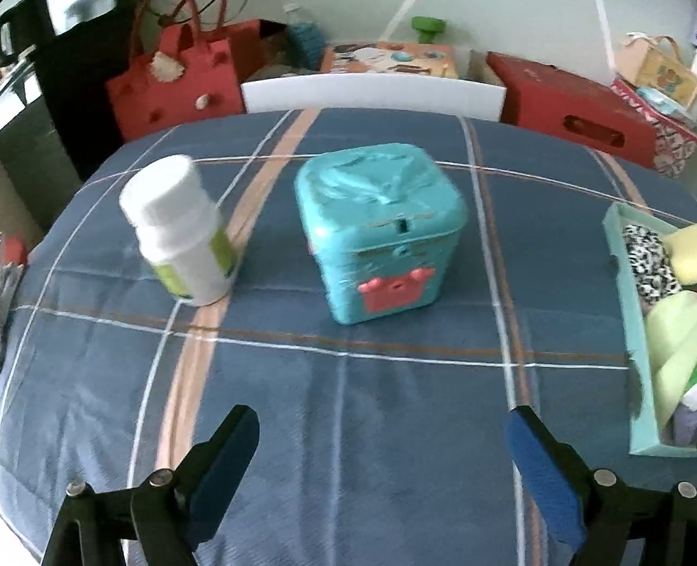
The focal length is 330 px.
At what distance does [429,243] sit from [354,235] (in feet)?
0.129

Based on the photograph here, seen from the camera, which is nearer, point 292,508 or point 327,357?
point 292,508

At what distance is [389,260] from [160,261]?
0.464 feet

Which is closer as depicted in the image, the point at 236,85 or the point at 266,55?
the point at 236,85

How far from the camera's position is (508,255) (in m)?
0.239

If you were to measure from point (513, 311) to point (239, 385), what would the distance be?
188 mm

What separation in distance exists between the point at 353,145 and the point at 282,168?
0.271ft

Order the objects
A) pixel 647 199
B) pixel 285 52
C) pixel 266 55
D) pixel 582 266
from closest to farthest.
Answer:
pixel 582 266 < pixel 647 199 < pixel 266 55 < pixel 285 52

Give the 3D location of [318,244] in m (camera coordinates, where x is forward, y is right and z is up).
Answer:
(0.153, -0.014, 0.018)

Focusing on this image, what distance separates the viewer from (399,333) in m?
0.206

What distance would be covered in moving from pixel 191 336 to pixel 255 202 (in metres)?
0.139

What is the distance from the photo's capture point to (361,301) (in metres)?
0.188

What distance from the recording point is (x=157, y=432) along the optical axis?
0.567 ft

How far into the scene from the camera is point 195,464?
71 millimetres

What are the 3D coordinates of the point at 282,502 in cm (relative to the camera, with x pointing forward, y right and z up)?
(14.6, -3.8, -11.5)

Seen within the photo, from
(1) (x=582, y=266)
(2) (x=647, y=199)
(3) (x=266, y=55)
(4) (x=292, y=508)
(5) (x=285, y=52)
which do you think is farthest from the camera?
(5) (x=285, y=52)

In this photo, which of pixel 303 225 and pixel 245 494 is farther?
pixel 303 225

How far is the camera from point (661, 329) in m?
0.157

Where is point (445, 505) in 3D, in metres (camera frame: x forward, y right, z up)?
(0.139, 0.049, -0.116)

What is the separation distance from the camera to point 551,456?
6.6 cm

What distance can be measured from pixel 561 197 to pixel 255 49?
1.797 ft

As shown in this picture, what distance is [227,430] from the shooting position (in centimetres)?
8.7

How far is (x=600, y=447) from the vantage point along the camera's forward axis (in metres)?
0.143
